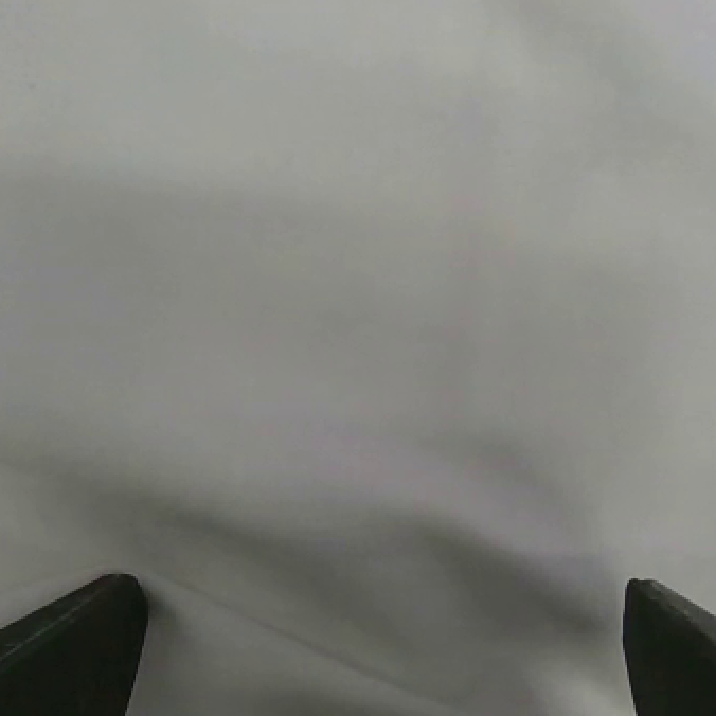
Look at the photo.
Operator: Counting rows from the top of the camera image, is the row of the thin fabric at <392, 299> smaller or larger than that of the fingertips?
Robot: The row number is smaller for the thin fabric at <392, 299>.
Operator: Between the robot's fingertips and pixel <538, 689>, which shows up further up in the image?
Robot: In the image, the robot's fingertips appear further up.
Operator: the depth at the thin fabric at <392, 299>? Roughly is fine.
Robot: It's about 146 mm away.
